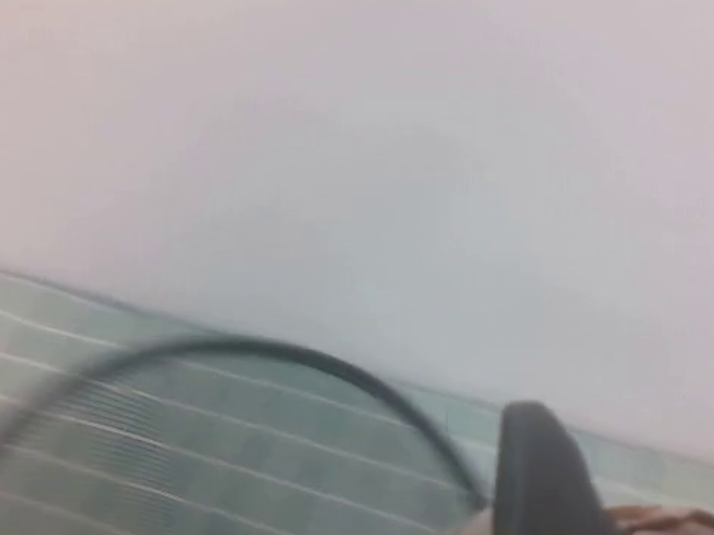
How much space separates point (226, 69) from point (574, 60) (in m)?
0.162

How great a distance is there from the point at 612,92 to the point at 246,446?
31.3 cm

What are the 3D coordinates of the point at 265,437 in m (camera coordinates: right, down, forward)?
(-0.058, 0.108, 0.568)

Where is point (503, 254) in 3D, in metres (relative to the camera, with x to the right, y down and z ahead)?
(0.076, -0.007, 0.472)

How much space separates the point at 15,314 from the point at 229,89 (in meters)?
0.283

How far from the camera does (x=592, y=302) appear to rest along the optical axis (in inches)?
18.87

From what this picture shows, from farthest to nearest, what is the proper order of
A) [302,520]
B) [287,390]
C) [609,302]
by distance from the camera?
[287,390]
[302,520]
[609,302]

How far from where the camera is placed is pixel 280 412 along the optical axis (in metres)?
0.583

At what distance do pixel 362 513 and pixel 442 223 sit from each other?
182mm

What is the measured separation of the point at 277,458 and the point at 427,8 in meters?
0.298

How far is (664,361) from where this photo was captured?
49.6 cm

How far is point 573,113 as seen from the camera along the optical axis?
39.8 centimetres

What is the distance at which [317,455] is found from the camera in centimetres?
55.7

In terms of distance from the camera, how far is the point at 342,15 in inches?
15.53

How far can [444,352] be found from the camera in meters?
0.546

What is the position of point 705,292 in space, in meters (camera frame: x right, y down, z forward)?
(0.173, 0.012, 0.451)

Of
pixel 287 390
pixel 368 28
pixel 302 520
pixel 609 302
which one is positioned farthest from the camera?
pixel 287 390

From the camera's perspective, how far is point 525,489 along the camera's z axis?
0.091 metres

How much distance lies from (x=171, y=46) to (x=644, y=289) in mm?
263

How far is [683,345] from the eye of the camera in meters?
0.482

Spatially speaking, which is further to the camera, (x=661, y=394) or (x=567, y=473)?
(x=661, y=394)

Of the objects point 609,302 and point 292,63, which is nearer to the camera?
point 292,63

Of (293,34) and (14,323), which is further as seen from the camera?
(14,323)
